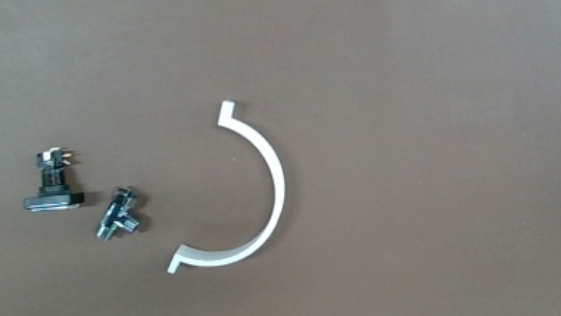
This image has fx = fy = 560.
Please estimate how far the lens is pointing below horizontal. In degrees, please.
79°
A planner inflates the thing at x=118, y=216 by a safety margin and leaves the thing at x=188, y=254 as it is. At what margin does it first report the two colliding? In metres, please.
0.048m
